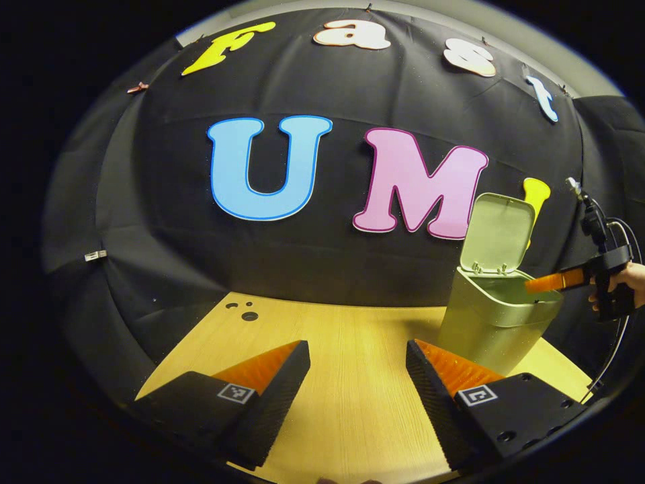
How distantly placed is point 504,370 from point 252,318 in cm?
66.5

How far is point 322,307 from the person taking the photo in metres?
0.666

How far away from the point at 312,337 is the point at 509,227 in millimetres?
581

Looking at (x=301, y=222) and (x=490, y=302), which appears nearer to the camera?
(x=490, y=302)

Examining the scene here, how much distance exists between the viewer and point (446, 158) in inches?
16.93

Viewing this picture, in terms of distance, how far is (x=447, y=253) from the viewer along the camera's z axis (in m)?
0.537

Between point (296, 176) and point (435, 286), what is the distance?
533 mm

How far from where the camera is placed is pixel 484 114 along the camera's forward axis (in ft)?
1.232

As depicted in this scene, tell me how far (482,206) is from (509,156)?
0.961ft

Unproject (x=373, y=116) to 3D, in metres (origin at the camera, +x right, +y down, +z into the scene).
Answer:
(0.106, -0.333, 0.412)

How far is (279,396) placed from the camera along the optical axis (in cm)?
7.9

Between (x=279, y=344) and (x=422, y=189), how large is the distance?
561 mm

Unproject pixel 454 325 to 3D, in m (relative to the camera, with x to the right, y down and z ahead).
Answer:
(0.260, 0.194, 0.342)

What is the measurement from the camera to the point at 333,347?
47.4cm

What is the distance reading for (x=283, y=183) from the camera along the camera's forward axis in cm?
47.8

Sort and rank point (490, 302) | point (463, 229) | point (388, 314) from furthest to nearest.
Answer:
point (388, 314) > point (463, 229) > point (490, 302)

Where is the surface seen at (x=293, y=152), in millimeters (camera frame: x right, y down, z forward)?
(-71, -230, 449)

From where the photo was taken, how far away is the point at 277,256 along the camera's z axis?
57.7cm

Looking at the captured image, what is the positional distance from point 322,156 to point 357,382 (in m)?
0.565

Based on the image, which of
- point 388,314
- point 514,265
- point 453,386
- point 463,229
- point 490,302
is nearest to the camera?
point 453,386

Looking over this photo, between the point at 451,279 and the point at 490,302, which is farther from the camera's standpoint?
the point at 451,279

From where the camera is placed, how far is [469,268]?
0.392m

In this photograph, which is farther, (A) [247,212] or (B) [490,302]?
(A) [247,212]
